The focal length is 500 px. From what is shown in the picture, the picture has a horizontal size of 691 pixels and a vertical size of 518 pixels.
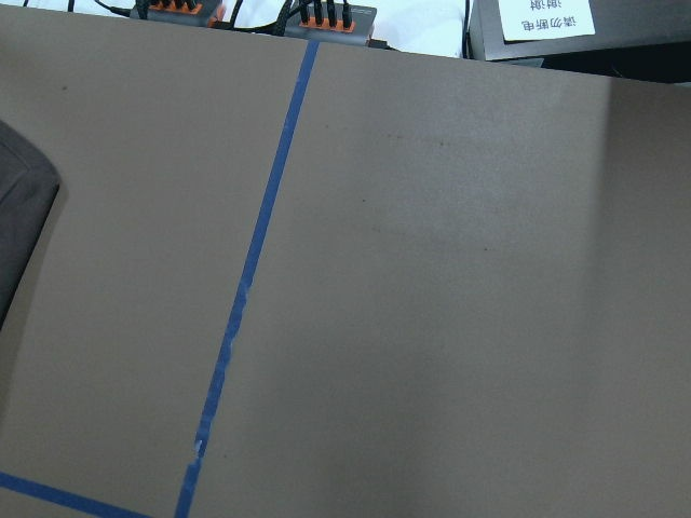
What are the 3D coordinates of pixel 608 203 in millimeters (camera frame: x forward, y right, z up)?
(377, 197, 41)

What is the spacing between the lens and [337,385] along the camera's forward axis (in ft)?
1.20

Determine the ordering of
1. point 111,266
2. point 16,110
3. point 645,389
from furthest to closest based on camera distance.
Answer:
1. point 16,110
2. point 111,266
3. point 645,389

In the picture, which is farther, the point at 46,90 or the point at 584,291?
the point at 46,90

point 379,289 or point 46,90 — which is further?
point 46,90

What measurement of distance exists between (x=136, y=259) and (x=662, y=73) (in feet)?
1.63

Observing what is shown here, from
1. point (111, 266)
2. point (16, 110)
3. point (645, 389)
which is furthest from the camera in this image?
point (16, 110)

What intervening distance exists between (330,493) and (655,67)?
462mm

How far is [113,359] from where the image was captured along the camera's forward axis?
1.270 feet

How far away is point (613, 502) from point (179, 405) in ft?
1.01

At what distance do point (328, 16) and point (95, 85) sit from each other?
237mm

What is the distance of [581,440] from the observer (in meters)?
0.34

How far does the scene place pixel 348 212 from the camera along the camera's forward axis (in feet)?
1.30

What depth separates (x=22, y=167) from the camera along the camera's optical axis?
435mm

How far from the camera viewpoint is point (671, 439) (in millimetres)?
334

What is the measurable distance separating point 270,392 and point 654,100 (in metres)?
0.37

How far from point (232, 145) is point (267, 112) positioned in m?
0.04

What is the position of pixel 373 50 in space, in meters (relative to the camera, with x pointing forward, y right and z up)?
(0.430, 0.023, 0.179)

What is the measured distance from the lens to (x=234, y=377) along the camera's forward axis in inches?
14.73

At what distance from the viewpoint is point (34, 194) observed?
0.43 metres

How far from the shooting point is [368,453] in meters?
0.35

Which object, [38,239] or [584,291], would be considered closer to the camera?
[584,291]

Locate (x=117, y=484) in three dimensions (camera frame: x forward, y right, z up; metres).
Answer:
(0.363, -0.168, -0.166)
